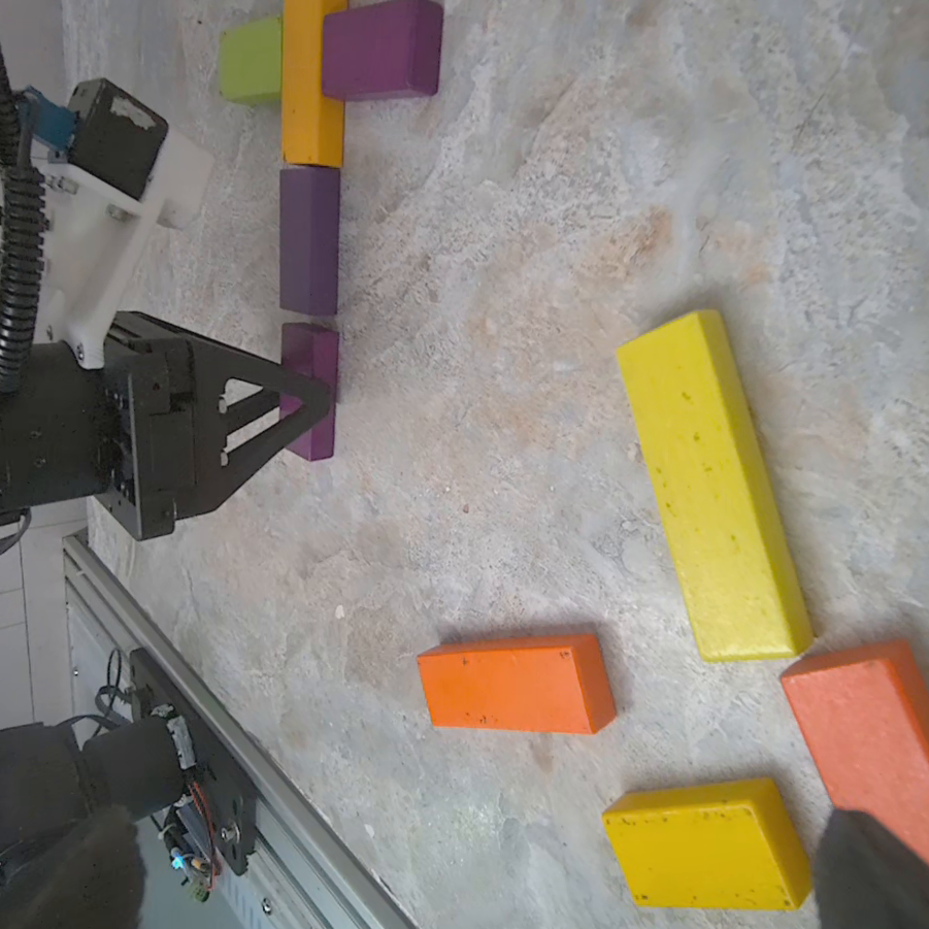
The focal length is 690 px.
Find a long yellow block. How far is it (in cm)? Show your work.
Position in the image: (683, 383)
Endpoints: (659, 508), (768, 477)
Apparent size = √((768 − 659)² + (508 − 477)²) = 113 px
Actual size ≈ 3.1 cm
Depth = focal length × actual size / apparent size = 690 × 3.1 / 113 = 18.9 cm
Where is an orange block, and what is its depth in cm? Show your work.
Position in the image: (510, 683)
Endpoints: (513, 639), (519, 730)
Apparent size = √((519 − 513)² + (730 − 639)²) = 91 px
Actual size ≈ 3.3 cm
Depth = focal length × actual size / apparent size = 690 × 3.3 / 91 = 25.0 cm
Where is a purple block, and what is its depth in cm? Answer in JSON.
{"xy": [379, 42], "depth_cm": 27.1}
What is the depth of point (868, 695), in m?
0.17
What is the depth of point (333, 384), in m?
0.34
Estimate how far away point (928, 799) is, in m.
0.16
